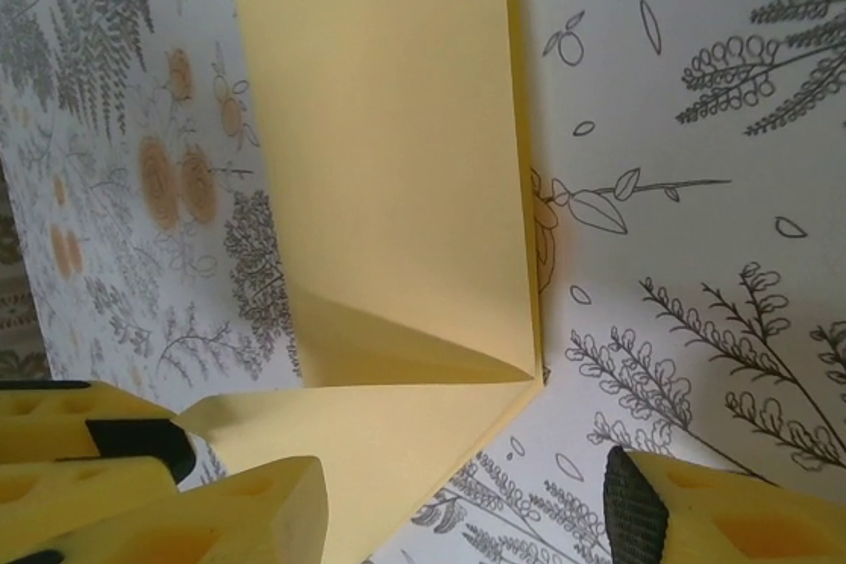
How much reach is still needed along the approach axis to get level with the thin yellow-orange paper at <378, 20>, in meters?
0.066m

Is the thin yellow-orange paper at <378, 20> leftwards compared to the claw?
yes

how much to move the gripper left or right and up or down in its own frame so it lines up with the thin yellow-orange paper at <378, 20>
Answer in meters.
0.019m left, 0.064m up

